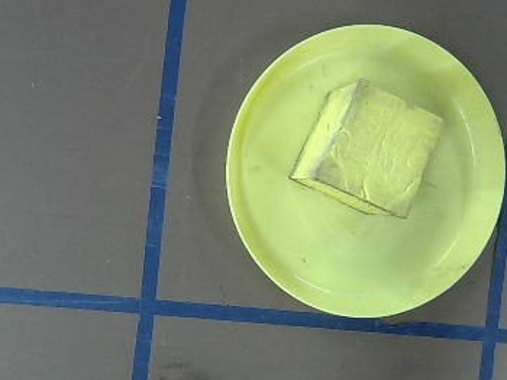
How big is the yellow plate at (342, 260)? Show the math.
Actual size: about 18.4 cm
Edges: (347, 315), (383, 26)
Size in pixels = sqrt((383 - 347)^2 + (315 - 26)^2) = 291 px
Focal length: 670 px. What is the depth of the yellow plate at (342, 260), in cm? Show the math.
Distance = focal length * actual size / size in pixels = 670 * 18.4 / 291 = 42.4 cm
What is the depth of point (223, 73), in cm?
42.4
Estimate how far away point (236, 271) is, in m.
0.432
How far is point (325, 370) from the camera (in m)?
0.445
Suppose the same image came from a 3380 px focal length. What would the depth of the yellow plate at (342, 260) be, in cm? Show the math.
Distance = focal length * actual size / size in pixels = 3380 * 18.4 / 291 = 213.7 cm
